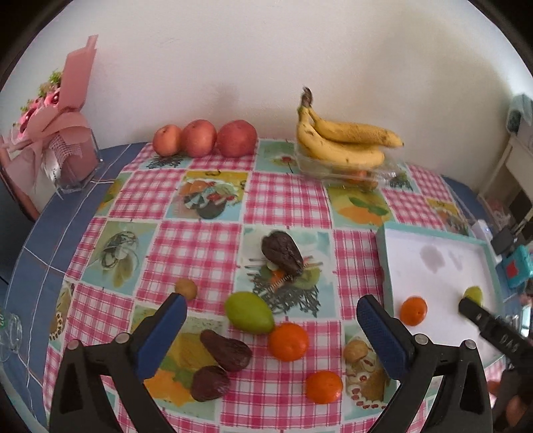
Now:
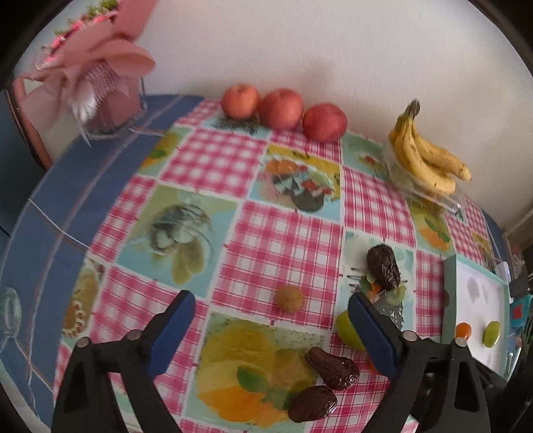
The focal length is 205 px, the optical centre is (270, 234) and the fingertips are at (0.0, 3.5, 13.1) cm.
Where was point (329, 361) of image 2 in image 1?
[218, 343]
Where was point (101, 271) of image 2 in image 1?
[72, 288]
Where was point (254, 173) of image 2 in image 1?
[170, 198]
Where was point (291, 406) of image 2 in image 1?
[193, 386]
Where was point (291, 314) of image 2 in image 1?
[192, 303]
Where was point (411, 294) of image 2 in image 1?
[329, 276]
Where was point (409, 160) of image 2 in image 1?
[307, 146]
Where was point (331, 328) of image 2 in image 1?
[227, 315]
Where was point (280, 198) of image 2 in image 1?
[188, 212]
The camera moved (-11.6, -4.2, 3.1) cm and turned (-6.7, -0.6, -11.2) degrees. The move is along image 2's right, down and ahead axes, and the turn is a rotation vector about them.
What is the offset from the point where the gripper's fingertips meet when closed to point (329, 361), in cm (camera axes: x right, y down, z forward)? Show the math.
Match in image 1: (218, 343)
Lens distortion: too large to triangulate
Estimated depth ≈ 14.6 cm
Right of the camera ≈ 5.1 cm
Down from the camera ≈ 10.9 cm
From the fingertips = (right, down, depth) − fingertips = (5.1, 10.9, 14.6) − (0.0, 3.5, 13.1) = (5.1, 7.4, 1.5) cm
Between the fingers? no
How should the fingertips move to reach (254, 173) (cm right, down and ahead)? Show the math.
Match in image 1: (170, 198)
Lens distortion: too large to triangulate
Estimated depth ≈ 25.5 cm
Right of the camera ≈ -2.0 cm
Down from the camera ≈ -7.8 cm
From the fingertips = (right, down, depth) − fingertips = (-2.0, -7.8, 25.5) − (0.0, 3.5, 13.1) = (-2.0, -11.3, 12.4) cm
Between the fingers? no
